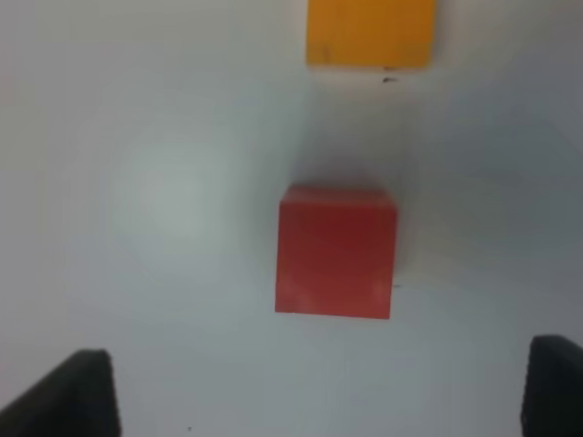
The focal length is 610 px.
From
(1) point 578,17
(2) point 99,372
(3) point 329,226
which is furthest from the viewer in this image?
(1) point 578,17

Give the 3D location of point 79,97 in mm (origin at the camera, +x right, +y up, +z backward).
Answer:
(-81, 47, -237)

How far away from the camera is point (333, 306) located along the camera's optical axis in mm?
200

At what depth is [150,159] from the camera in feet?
0.783

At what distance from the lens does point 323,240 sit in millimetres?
196

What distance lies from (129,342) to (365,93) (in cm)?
13.6

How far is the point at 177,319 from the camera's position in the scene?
246 mm

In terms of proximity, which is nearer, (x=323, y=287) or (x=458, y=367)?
(x=323, y=287)

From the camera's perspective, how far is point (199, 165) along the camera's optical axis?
0.782 feet

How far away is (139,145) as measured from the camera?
238 millimetres

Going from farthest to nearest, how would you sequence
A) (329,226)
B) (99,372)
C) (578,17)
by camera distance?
(578,17), (329,226), (99,372)

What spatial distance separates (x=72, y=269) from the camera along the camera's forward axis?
24.5cm

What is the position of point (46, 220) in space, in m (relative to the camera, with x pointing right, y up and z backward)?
(-0.096, -0.001, -0.243)

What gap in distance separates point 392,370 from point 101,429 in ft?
0.506

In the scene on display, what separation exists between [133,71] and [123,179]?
0.042m

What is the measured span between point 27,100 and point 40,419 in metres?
0.178

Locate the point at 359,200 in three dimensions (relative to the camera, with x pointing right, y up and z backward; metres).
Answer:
(0.023, 0.006, -0.205)

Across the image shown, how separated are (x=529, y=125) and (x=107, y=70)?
0.528ft

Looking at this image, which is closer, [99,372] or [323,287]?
[99,372]

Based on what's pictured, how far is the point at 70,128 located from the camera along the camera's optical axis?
239 mm

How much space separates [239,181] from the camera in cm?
23.8

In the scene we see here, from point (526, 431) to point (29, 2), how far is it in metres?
0.222
